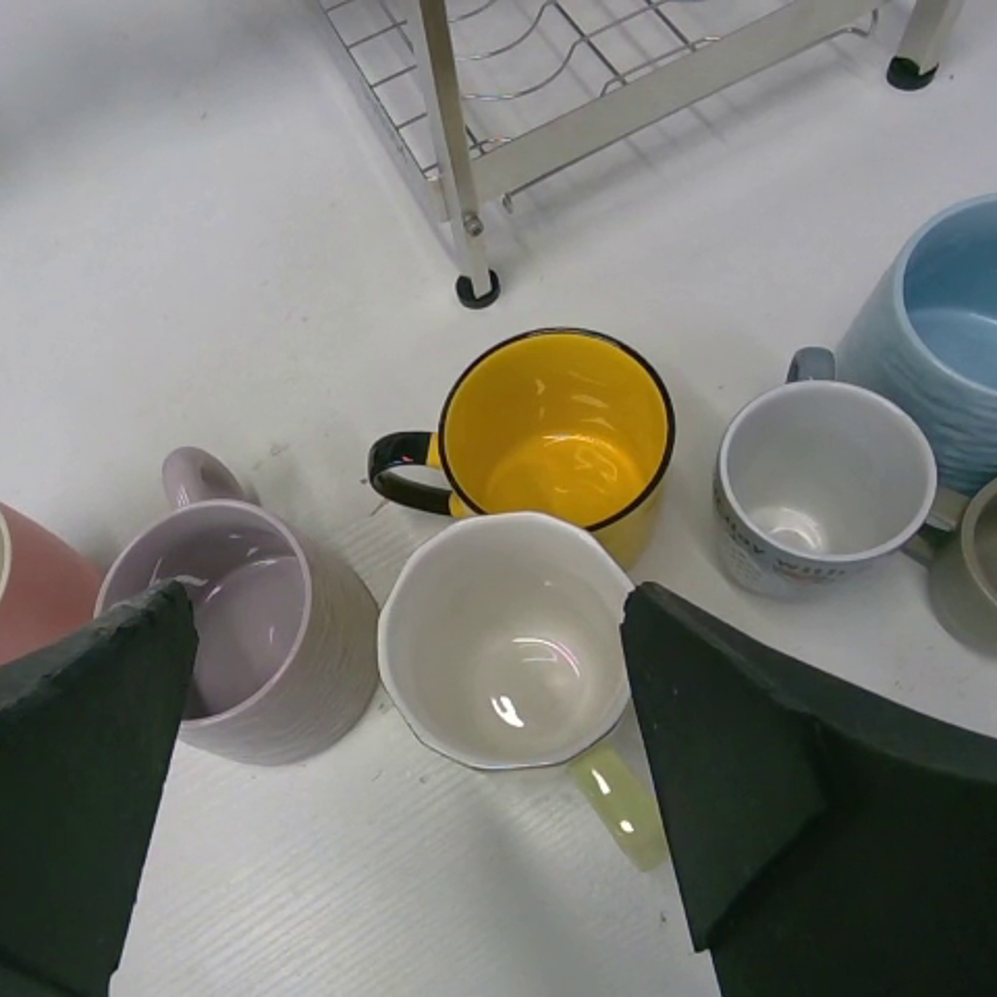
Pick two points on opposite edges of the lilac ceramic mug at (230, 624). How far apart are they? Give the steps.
Actual size ≈ 12.0 cm
Opposite edges: (131, 544), (353, 723)
Apparent size = √((353 - 131)² + (723 - 544)²) = 285 px
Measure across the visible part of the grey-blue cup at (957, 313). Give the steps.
Actual size ≈ 10.9 cm
Opposite edges: (957, 204), (957, 491)
Apparent size = 491 - 204 = 287 px
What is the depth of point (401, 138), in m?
0.46
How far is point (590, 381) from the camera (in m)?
0.34
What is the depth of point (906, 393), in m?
0.30
